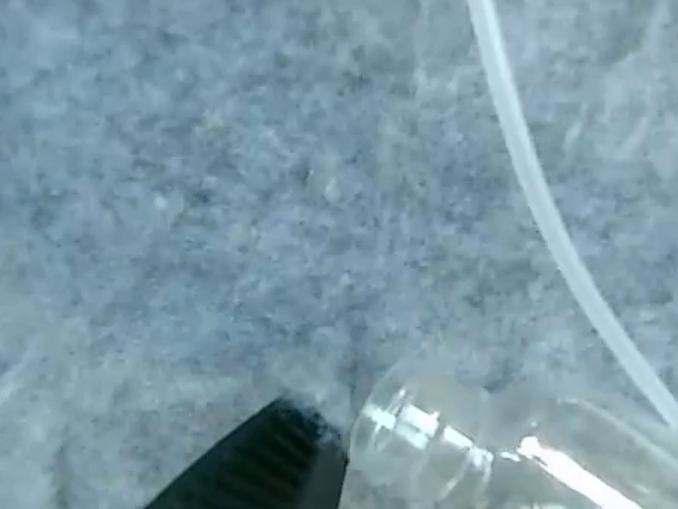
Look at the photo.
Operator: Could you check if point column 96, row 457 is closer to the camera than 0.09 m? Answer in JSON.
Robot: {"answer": false}
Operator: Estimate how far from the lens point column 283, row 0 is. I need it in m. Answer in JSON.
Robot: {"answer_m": 0.110}
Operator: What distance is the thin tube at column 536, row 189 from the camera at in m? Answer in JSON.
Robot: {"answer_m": 0.114}
